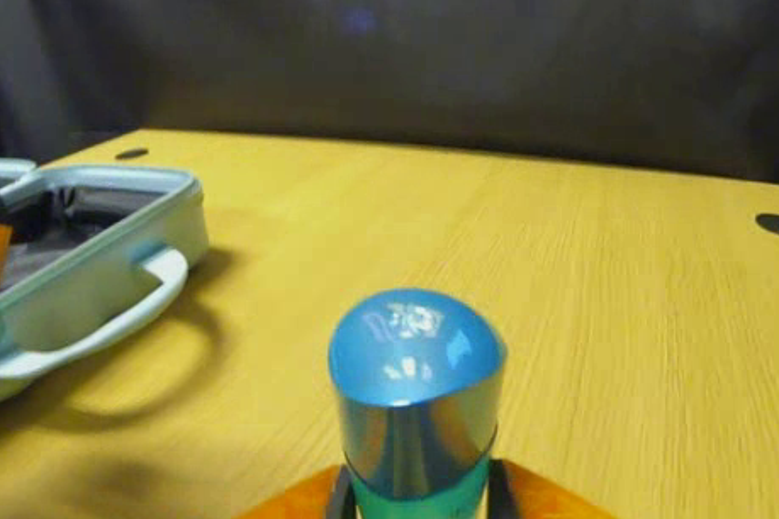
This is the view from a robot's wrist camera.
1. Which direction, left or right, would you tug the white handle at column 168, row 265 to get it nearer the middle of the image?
Right.
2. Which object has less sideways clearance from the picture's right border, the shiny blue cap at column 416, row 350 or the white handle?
The shiny blue cap.
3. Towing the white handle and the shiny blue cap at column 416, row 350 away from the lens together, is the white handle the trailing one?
No.
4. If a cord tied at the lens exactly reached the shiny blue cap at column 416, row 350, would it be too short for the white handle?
Yes.
